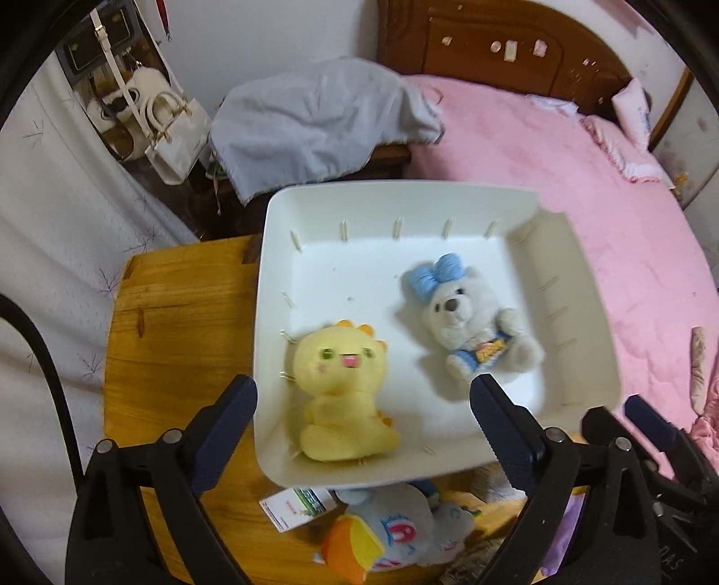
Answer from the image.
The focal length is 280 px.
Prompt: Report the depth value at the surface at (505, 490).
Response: 6.9 in

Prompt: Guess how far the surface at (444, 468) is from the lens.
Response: 6.0 in

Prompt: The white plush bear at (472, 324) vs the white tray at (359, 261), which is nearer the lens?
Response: the white plush bear

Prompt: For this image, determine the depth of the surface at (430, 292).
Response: 10.1 in

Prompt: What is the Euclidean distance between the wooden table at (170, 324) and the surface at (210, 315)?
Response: 2.3 in

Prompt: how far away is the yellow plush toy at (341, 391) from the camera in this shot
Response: 7.8 in

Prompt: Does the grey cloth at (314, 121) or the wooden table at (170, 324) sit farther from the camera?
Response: the grey cloth

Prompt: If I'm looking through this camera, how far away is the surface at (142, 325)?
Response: 10.6 in

